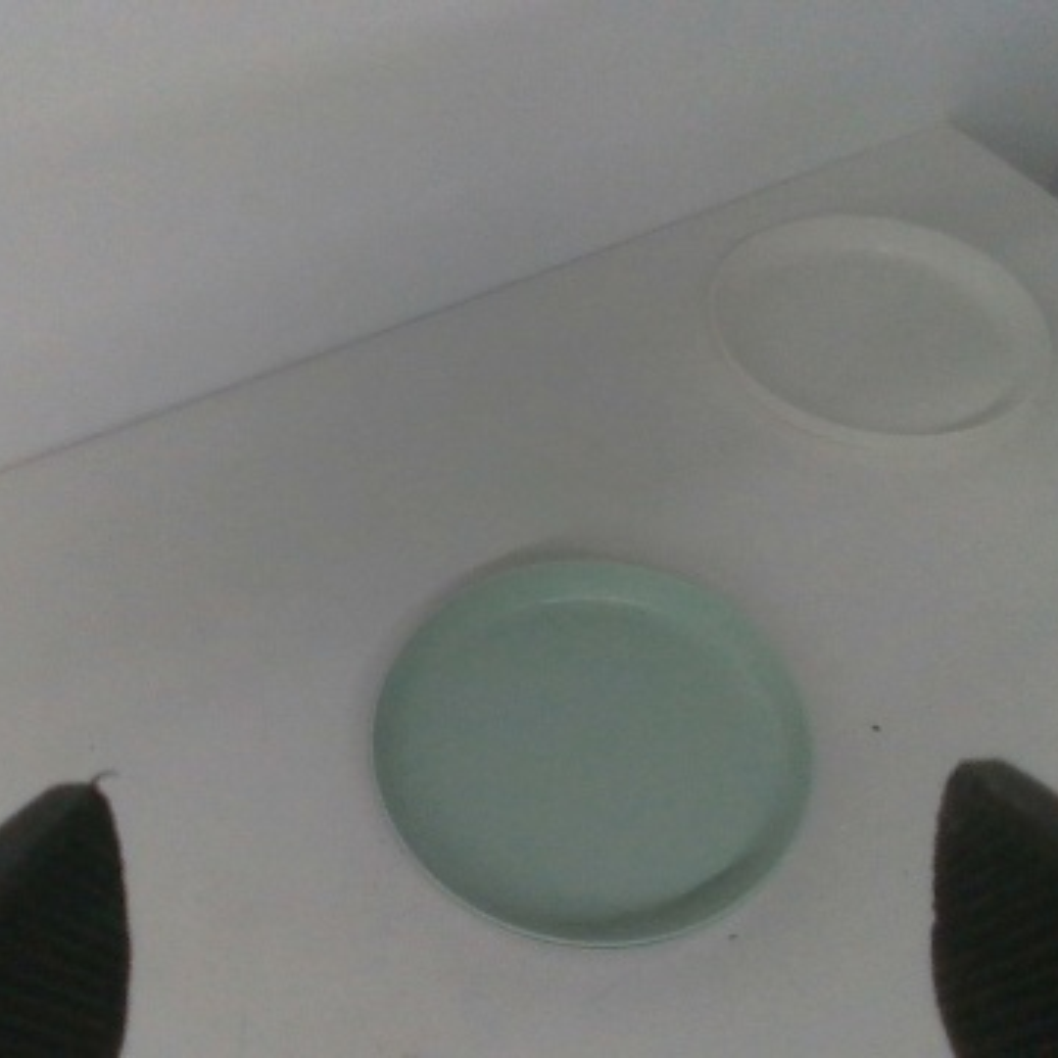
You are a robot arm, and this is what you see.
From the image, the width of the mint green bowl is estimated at 0.186 m.
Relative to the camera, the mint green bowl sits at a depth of 0.586 m.
